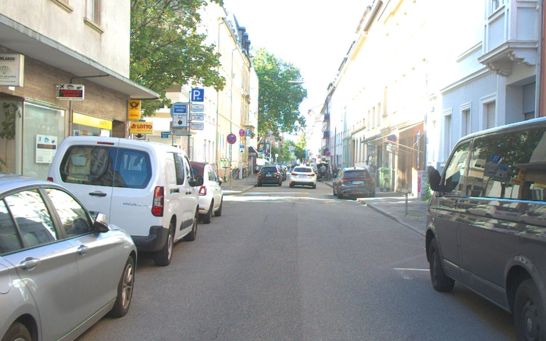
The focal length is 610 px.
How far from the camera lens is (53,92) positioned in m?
15.2

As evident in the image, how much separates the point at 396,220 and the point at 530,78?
215 inches

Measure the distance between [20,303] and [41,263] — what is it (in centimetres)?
73

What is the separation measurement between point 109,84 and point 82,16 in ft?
7.09

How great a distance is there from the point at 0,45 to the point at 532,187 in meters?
11.0

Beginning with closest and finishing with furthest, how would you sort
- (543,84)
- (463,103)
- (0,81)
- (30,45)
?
(0,81), (30,45), (543,84), (463,103)

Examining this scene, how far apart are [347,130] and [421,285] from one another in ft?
190

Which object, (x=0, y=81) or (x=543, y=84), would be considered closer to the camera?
(x=0, y=81)

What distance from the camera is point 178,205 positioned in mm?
9409

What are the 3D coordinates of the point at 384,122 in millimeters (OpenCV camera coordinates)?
(7154, -2921, 38564)

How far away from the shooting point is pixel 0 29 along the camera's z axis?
11.3 meters

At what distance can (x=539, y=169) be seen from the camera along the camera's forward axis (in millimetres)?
4706

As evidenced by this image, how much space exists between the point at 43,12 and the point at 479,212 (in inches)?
478

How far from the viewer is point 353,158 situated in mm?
60820

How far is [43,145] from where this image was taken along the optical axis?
1485cm

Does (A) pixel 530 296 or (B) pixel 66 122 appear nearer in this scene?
(A) pixel 530 296

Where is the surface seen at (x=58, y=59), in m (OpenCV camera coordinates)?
(-4.88, -2.42, 14.18)

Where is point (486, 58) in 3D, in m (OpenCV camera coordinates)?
(5.73, -2.87, 15.98)

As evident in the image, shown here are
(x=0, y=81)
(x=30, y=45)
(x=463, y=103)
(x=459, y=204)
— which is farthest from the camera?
(x=463, y=103)

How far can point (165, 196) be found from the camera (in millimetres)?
8826

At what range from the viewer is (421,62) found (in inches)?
1117

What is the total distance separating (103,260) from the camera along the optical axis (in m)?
5.28

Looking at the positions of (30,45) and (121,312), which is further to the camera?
(30,45)
